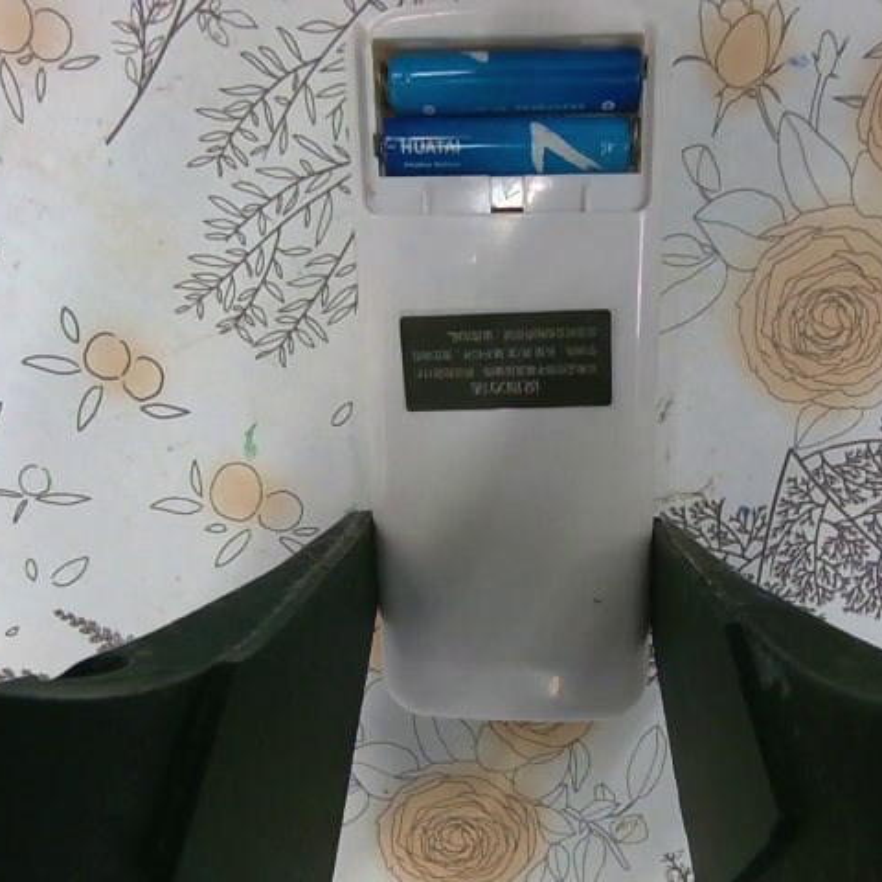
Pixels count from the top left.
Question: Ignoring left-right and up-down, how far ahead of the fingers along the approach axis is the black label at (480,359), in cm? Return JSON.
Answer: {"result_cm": 1.2}

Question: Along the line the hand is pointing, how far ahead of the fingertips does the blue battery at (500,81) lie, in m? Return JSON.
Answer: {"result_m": 0.043}

